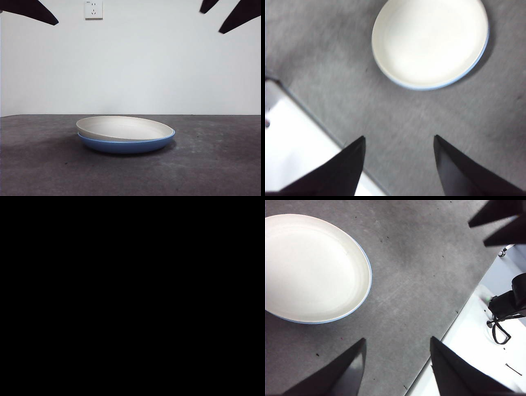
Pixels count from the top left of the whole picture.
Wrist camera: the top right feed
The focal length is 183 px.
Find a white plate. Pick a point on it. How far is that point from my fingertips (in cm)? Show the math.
Where the fingertips would meet: pixel (400, 141), depth ≈ 12.3 cm
White plate: pixel (430, 41), depth ≈ 34.4 cm
Forward = object depth − fingertip depth = 34.4 − 12.3 = 22.1 cm
Right of the fingertips ≈ 5.8 cm
Down from the fingertips ≈ -13.5 cm
Distance = √(forward² + right² + down²) = √(22.1² + 5.8² + (-13.5)²) = 26.5 cm
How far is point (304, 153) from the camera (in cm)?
38.4
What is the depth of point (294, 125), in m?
0.410
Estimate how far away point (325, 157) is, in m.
0.365
